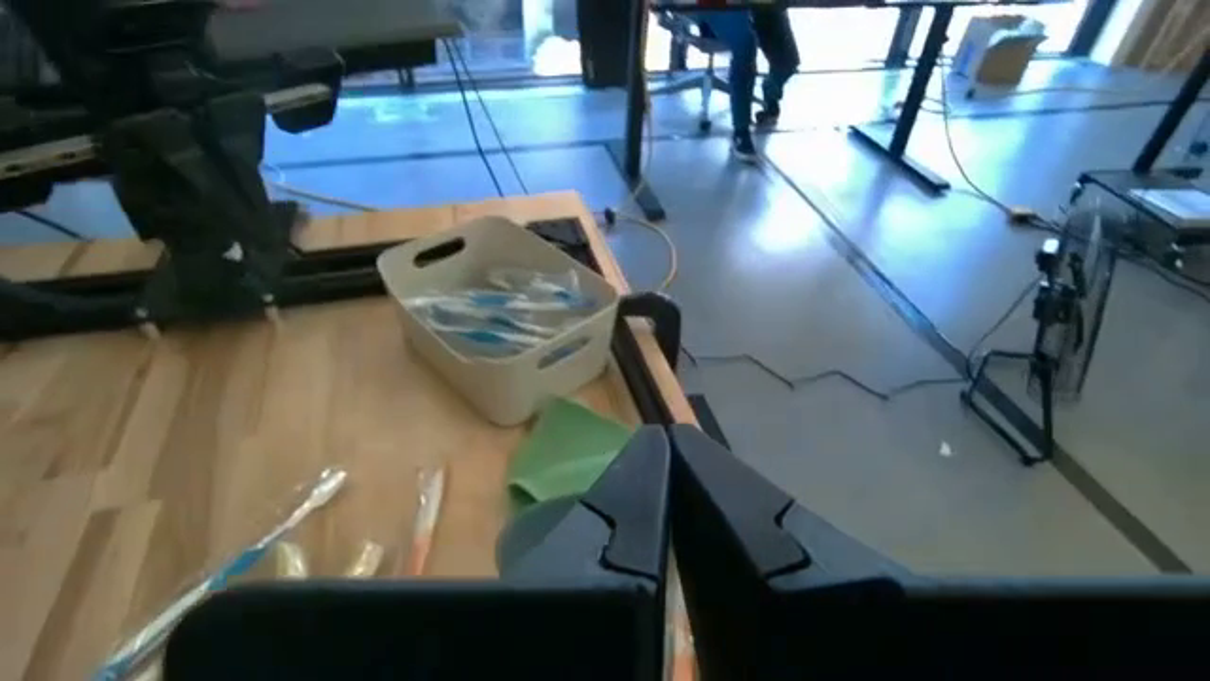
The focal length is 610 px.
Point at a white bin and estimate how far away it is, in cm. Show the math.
Position in the image: (439, 263)
Endpoints: (436, 370), (554, 247)
Size in the image = √((554 − 436)² + (370 − 247)²) = 170 px
Actual size ≈ 15.6 cm
Distance = focal length × actual size ÷ size in the image = 610 × 15.6 ÷ 170 = 56.0 cm
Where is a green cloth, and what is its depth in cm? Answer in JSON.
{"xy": [564, 454], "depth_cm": 46.6}
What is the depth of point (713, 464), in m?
0.085
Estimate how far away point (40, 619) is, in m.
0.367
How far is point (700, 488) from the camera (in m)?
0.079
